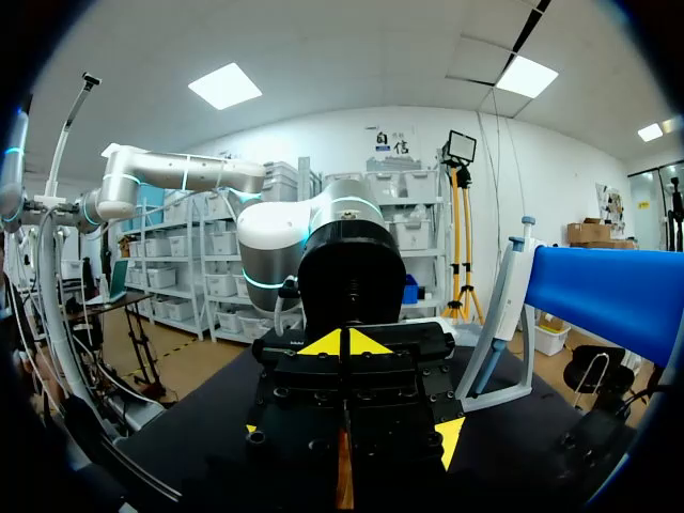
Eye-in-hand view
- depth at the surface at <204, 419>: 0.24 m
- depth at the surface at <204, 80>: 1.34 m
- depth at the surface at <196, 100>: 1.63 m
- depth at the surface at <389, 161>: 2.27 m
